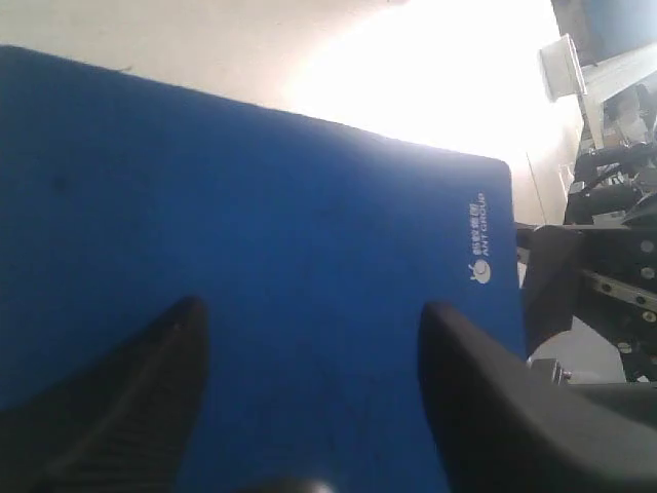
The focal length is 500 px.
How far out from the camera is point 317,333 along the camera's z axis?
0.469 ft

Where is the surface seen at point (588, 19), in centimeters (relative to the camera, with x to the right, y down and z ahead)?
(165.9, -129.5, 323.2)

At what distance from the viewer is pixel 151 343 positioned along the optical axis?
0.092 metres

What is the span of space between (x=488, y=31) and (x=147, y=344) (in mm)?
674

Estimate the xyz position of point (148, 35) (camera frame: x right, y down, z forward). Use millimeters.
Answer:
(-64, -68, 184)

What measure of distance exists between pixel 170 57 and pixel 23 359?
0.410 feet

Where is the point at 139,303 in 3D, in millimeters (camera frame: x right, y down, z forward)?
(-44, 19, 119)

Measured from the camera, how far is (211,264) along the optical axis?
130 millimetres

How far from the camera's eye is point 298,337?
14.0cm

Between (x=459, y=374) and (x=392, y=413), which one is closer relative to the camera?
(x=459, y=374)

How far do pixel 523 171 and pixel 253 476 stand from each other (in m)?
0.692

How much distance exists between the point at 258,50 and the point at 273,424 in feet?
0.555

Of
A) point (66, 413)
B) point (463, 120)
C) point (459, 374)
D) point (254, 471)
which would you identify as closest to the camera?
point (66, 413)

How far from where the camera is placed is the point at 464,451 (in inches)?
3.72

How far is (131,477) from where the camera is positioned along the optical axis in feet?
0.246

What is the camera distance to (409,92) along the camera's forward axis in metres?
0.385

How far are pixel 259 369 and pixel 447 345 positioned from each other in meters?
0.053

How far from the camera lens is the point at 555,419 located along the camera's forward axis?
7.1cm

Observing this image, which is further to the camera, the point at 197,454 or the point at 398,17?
the point at 398,17

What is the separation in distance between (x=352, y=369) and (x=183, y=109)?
0.086 m

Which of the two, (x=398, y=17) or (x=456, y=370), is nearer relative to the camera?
(x=456, y=370)

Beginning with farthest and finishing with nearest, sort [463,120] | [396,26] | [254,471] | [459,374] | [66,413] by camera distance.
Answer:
1. [463,120]
2. [396,26]
3. [254,471]
4. [459,374]
5. [66,413]

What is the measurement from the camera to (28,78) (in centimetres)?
11.5
